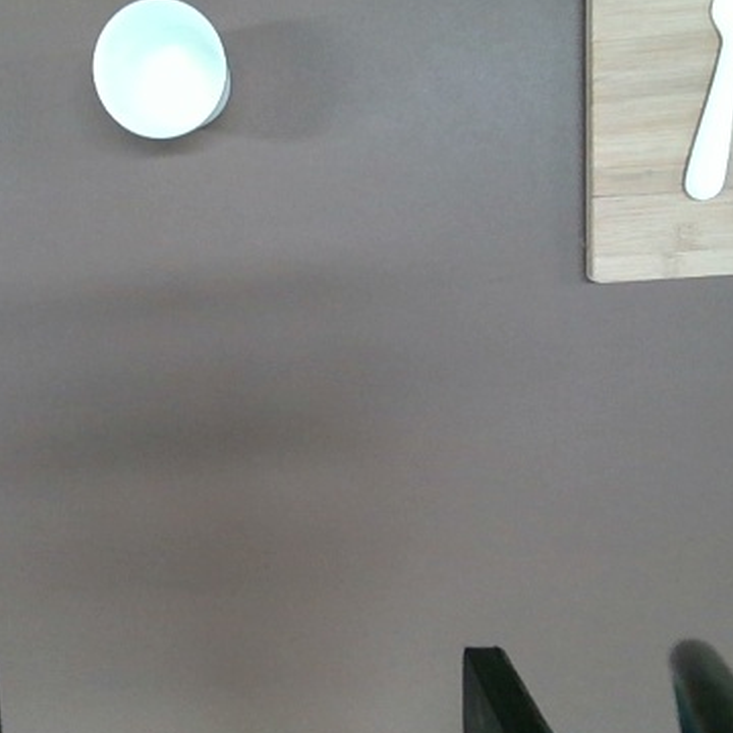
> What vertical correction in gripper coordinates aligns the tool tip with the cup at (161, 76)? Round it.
up 20 centimetres
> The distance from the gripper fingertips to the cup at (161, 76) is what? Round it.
approx. 41 centimetres
